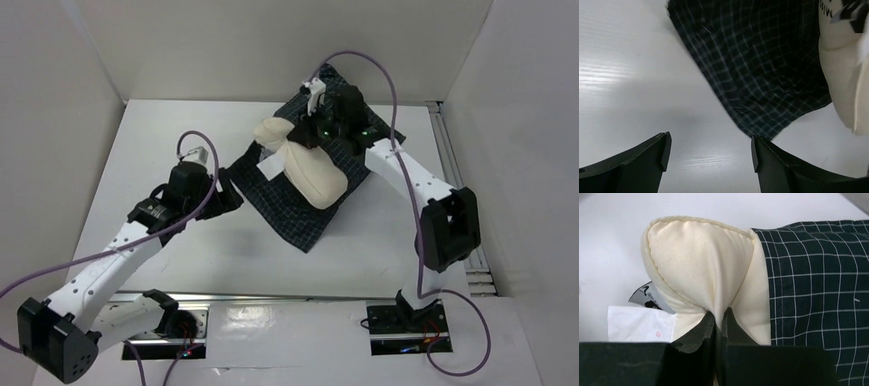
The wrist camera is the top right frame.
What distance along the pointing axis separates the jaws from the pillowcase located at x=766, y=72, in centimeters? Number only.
20
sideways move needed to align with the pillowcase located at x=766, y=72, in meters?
right: 0.10
